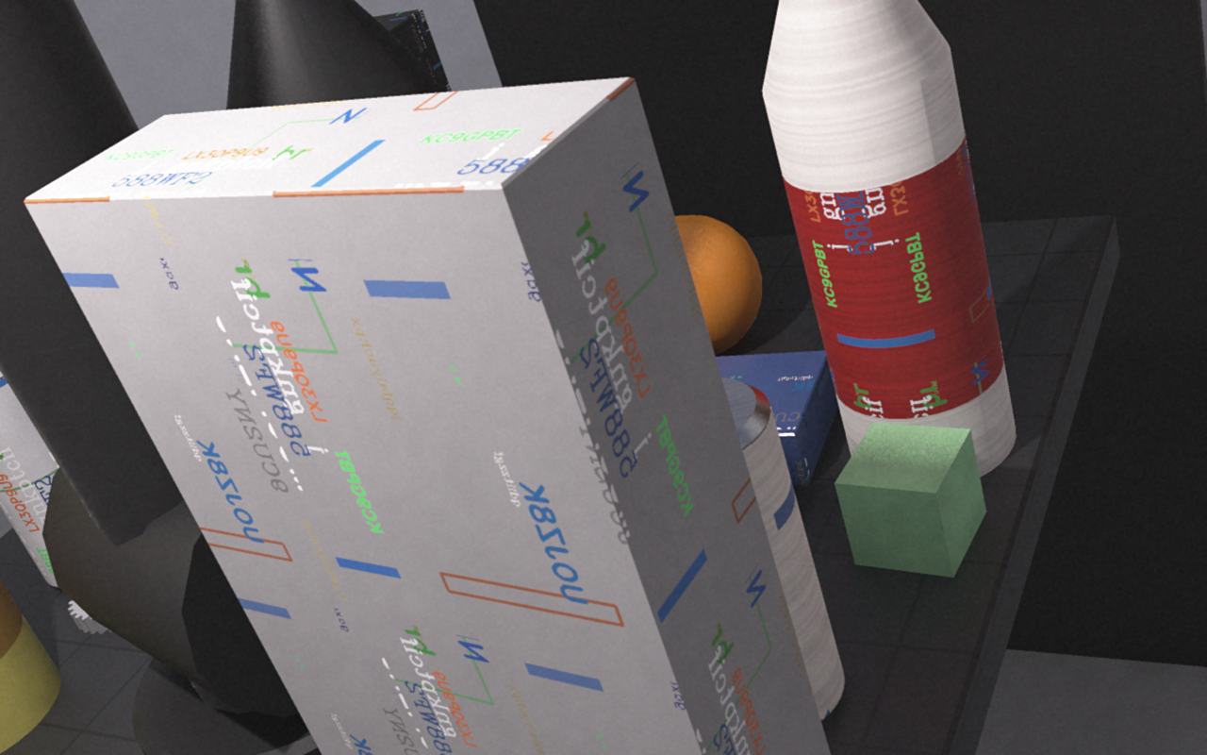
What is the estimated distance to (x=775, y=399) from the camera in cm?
66.4

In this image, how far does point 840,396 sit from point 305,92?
0.267 meters

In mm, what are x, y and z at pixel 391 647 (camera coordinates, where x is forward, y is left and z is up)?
(432, 66, -84)

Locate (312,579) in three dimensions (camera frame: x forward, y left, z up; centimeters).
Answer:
(43.4, 9.1, -6.3)

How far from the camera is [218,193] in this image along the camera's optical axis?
1.140 feet

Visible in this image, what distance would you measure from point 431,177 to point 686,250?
434mm

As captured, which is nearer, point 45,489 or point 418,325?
point 418,325

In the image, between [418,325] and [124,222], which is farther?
[124,222]

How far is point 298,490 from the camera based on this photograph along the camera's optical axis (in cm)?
40.7

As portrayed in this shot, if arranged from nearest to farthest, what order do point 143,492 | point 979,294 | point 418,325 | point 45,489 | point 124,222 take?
1. point 418,325
2. point 124,222
3. point 143,492
4. point 979,294
5. point 45,489

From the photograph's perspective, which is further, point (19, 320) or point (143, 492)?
point (143, 492)

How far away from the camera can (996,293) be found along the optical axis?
0.748 m

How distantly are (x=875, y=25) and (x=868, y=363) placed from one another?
0.475ft

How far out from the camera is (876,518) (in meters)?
0.571

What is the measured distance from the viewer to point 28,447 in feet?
2.357

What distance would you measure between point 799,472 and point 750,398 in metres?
0.182

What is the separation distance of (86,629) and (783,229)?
766mm

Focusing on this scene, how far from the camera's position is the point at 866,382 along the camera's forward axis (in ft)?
1.974

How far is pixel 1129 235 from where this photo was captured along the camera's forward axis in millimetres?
1154

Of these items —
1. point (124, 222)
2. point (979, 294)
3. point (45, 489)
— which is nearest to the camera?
point (124, 222)

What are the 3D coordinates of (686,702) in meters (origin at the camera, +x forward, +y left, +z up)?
(0.367, -0.022, -0.086)

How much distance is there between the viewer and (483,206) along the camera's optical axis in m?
0.300

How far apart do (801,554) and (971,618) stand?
9.9 centimetres
